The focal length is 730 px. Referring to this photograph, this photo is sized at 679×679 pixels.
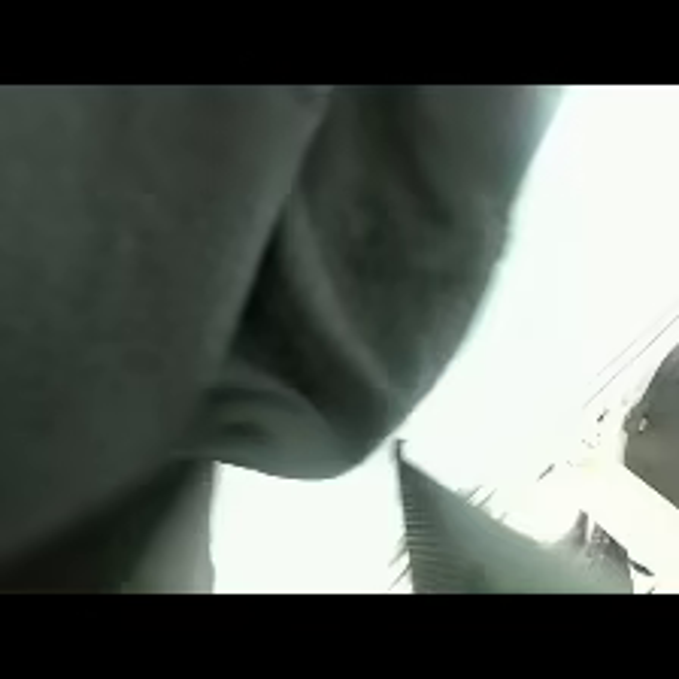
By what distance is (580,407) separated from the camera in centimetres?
40.6

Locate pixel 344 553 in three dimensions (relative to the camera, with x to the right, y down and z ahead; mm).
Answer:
(11, 83, 300)

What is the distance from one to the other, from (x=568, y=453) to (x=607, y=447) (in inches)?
1.63

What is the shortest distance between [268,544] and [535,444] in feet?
0.598

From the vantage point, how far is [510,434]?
36.4cm

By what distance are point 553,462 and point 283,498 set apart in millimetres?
208

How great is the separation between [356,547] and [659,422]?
0.240m

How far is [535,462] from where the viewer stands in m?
0.395

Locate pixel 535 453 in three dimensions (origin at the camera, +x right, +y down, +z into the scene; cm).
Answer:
(11.7, 5.5, 39.1)

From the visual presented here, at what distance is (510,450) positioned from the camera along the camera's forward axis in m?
0.370

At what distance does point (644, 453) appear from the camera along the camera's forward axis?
0.445 metres

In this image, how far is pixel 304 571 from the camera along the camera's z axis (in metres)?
0.287

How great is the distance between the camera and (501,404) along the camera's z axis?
34.6 cm

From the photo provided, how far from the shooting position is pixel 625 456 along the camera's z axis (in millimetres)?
449

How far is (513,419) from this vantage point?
1.181 ft

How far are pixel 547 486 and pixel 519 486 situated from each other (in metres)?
0.033

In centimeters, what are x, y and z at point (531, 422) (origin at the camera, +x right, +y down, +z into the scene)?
(11.1, 3.7, 37.6)
